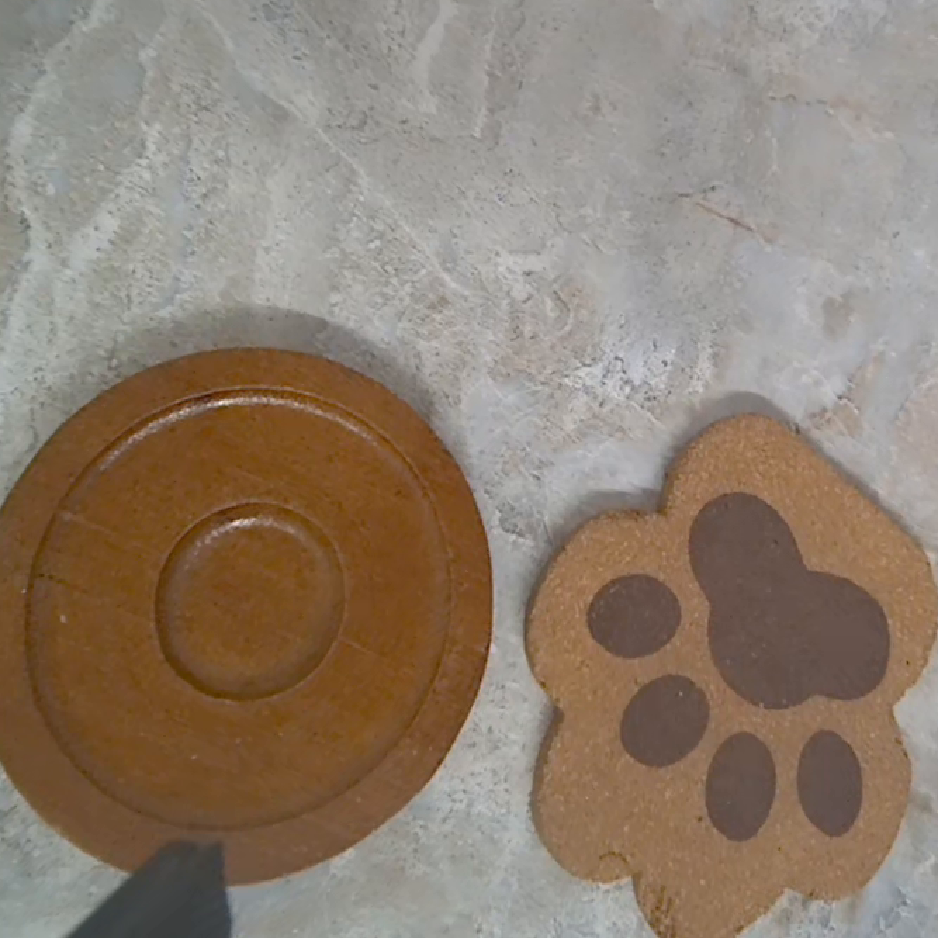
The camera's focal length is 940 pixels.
Can you estimate how wide the paw-print coaster at (730, 625) actually is? Reply in plain English. The paw-print coaster at (730, 625) is roughly 11.8 centimeters across.
What's the depth to the paw-print coaster at (730, 625)? Reply in plain English. From the lens, the paw-print coaster at (730, 625) is about 25.2 centimeters away.
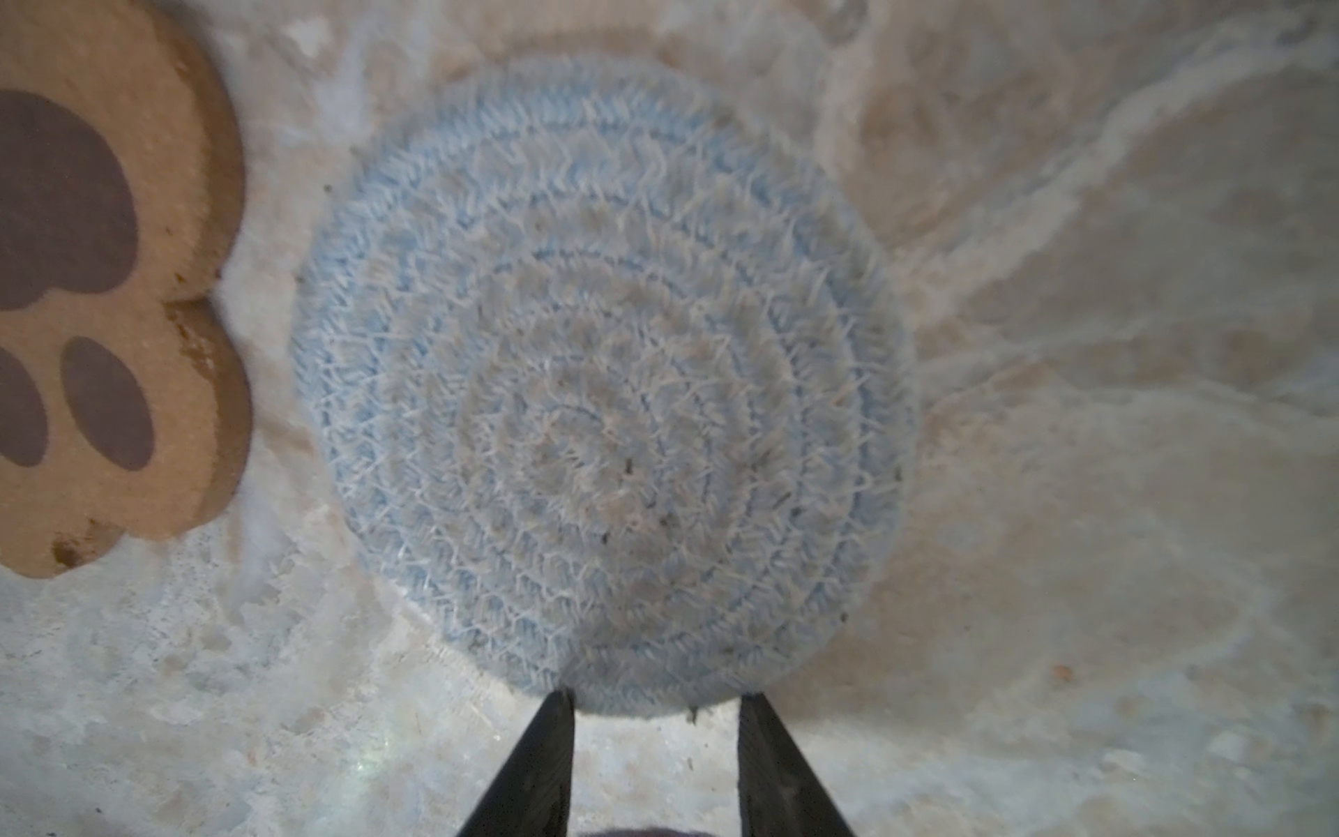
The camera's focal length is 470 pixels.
Can you estimate how wide the blue-grey knit round actually is? Reply in plain English. The blue-grey knit round is roughly 11.5 centimeters across.
What's the depth to the blue-grey knit round? Reply in plain English. From the lens, the blue-grey knit round is about 8.2 centimeters away.
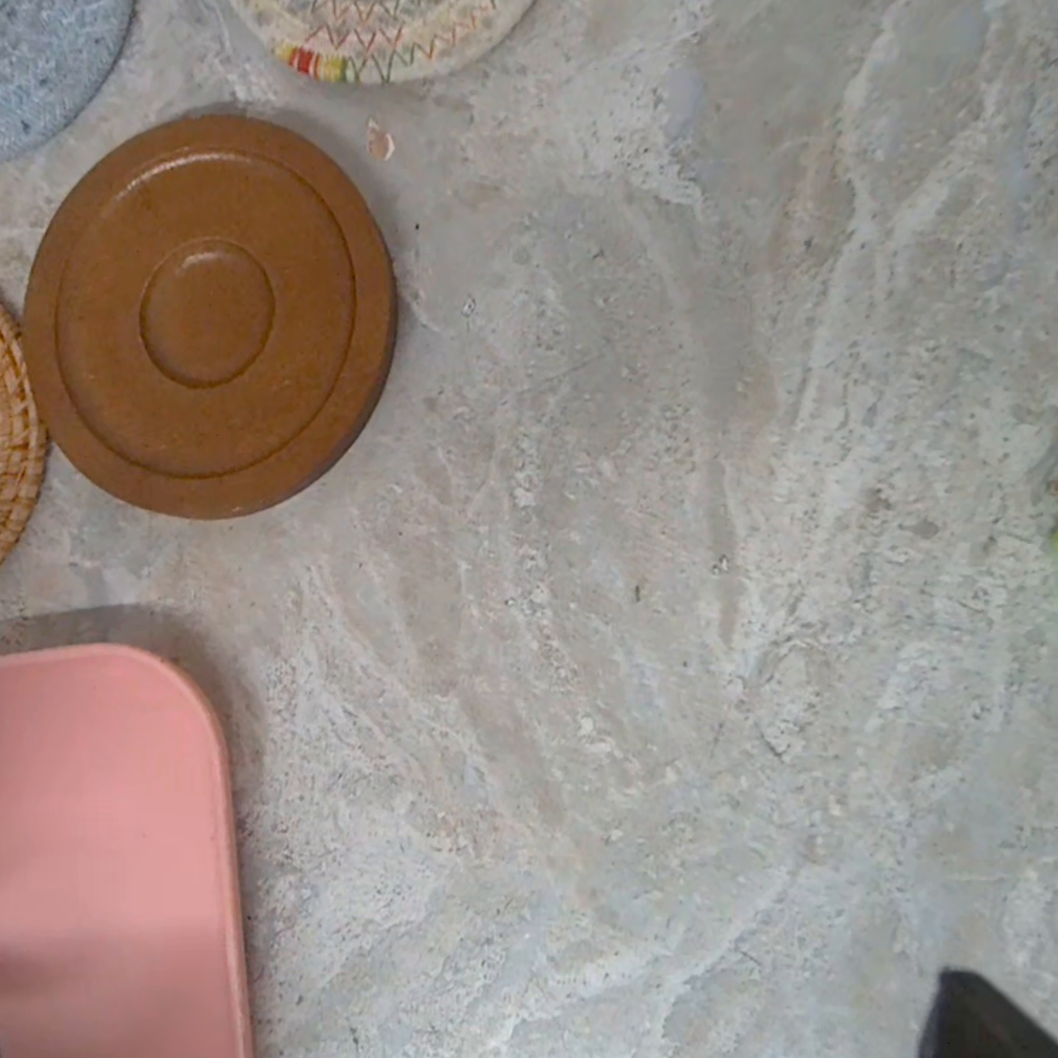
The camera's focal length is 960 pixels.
Can you estimate how wide the brown wooden coaster at (212, 284) actually is? Reply in plain English. The brown wooden coaster at (212, 284) is roughly 11.0 centimeters across.
What's the depth to the brown wooden coaster at (212, 284)? Reply in plain English. From the lens, the brown wooden coaster at (212, 284) is about 27.7 centimeters away.
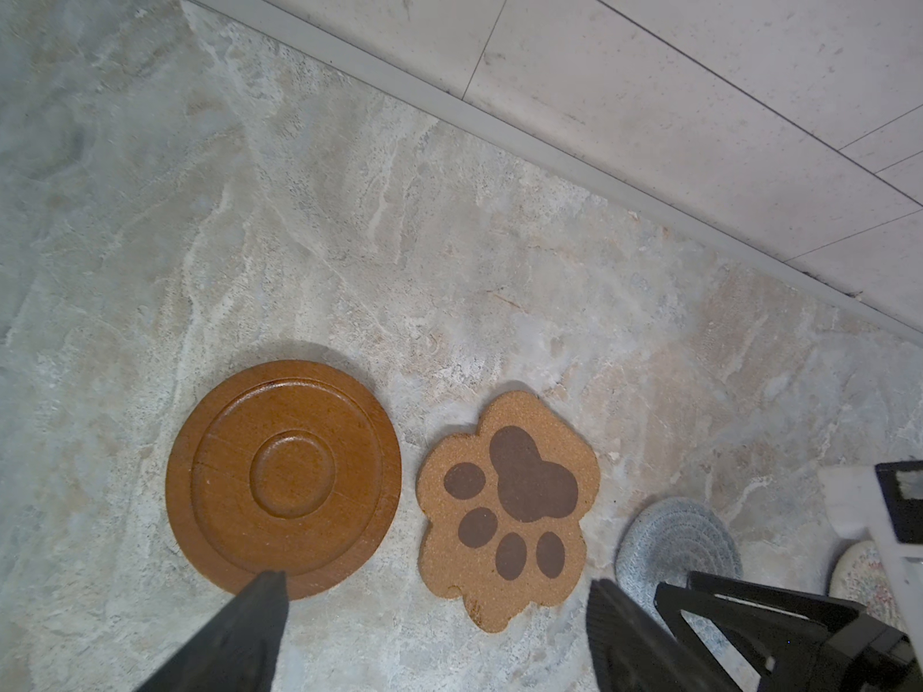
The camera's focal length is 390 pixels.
What's the depth to the brown disc? Reply in plain English. From the lens, the brown disc is about 19.6 centimeters away.
